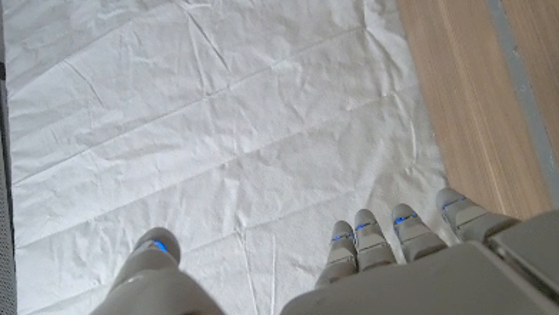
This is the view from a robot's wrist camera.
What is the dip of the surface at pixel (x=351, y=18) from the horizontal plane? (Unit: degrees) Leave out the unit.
88
